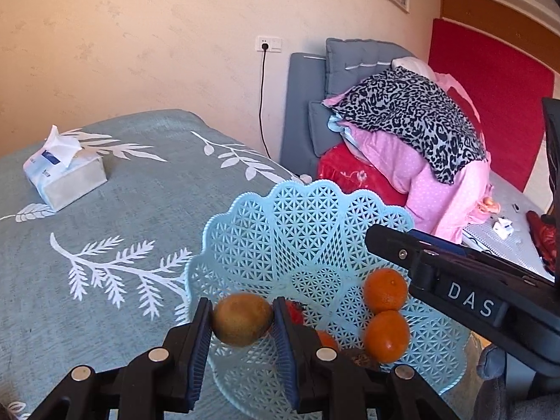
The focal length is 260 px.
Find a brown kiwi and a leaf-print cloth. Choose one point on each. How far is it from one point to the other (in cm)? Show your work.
Brown kiwi: at (243, 318), depth: about 10.9 cm
Leaf-print cloth: at (32, 277), depth: about 20.2 cm
Offset across the image: about 21.3 cm
Depth offset = 20.2 - 10.9 = 9.3 cm
Total distance = sqrt(offset across the image^2 + depth offset^2) = sqrt(21.3^2 + 9.3^2) = 23.2 cm
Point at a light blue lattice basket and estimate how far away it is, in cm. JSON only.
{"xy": [305, 230], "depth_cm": 24.0}
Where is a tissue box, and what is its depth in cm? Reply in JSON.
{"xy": [66, 174], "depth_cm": 26.5}
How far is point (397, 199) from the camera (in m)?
1.078
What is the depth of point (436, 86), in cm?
101.9
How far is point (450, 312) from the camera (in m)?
0.069
